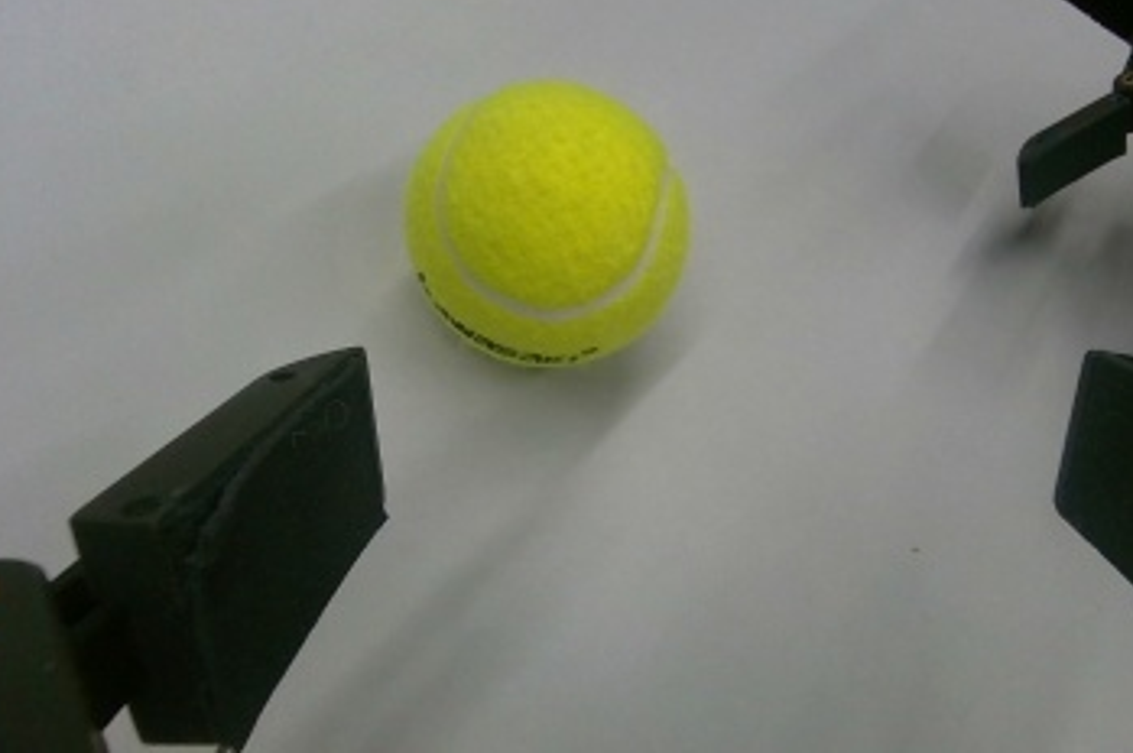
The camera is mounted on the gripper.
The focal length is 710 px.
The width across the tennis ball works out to 6 cm.
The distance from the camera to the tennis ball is 14 cm.
